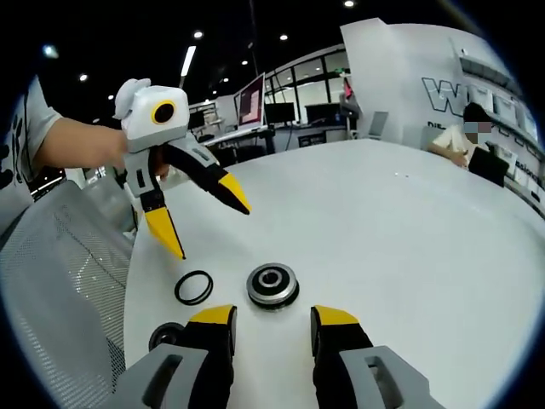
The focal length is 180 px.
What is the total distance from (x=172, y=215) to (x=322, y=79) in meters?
3.942

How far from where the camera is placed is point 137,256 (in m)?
0.220

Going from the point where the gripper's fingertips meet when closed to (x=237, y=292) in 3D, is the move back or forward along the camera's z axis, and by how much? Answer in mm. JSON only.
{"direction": "forward", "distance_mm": 32}

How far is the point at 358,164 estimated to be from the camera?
1.514 feet

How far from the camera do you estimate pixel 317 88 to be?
300.2 centimetres

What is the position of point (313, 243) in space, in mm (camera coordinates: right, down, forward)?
(47, 30, 205)

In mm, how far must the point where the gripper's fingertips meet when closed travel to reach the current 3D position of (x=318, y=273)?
57

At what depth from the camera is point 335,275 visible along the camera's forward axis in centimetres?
16.0

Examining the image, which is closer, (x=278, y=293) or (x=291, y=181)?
(x=278, y=293)

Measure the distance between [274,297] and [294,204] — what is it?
0.610ft

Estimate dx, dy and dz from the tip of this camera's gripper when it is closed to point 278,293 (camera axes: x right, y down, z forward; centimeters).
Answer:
(-0.1, -0.3, 0.6)

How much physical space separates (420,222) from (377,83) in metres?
2.405

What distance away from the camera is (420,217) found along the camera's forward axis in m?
0.213

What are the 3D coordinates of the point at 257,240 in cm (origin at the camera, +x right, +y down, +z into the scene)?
(-2.0, 2.9, 22.3)

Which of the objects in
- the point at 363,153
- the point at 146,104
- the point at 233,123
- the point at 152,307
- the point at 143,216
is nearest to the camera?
the point at 146,104

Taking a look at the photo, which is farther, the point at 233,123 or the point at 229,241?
the point at 233,123

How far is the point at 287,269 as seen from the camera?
151mm

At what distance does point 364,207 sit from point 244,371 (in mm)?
265

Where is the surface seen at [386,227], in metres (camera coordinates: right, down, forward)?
(0.151, 0.013, 0.209)

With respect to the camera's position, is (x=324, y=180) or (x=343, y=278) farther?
(x=324, y=180)

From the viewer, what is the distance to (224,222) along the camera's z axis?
27.3cm

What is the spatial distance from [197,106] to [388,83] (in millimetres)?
4626

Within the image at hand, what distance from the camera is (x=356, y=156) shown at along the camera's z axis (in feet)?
1.812

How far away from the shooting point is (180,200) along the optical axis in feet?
1.284

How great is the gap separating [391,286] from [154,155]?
294mm

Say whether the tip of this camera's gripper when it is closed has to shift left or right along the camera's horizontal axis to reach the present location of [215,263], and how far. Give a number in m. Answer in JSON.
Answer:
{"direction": "left", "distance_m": 0.071}

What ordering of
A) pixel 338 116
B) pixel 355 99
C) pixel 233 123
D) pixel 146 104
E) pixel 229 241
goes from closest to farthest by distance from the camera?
pixel 146 104 → pixel 229 241 → pixel 355 99 → pixel 338 116 → pixel 233 123
